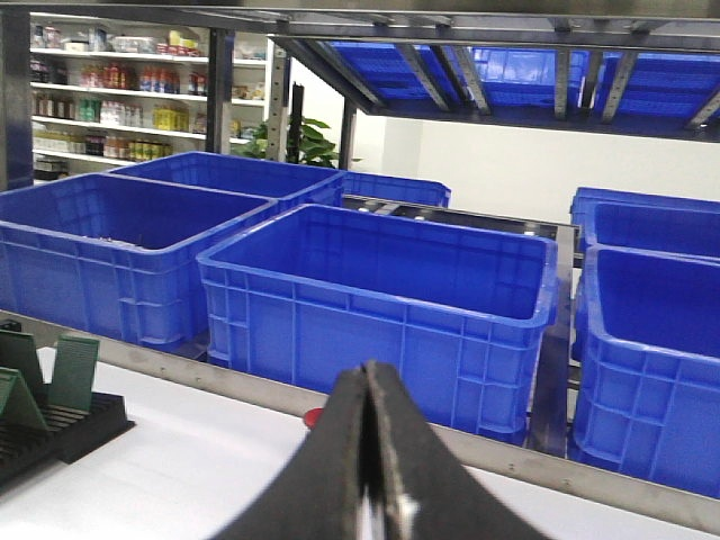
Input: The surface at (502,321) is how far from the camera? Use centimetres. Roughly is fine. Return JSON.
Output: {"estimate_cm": 58}
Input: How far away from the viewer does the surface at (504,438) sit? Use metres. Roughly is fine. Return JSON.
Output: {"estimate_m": 0.62}
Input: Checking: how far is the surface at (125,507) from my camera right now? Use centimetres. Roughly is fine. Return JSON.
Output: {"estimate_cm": 51}
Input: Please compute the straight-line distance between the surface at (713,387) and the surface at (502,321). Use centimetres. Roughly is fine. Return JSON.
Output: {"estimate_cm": 20}
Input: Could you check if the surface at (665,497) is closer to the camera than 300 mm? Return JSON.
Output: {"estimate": false}
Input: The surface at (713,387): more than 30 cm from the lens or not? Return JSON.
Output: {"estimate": true}
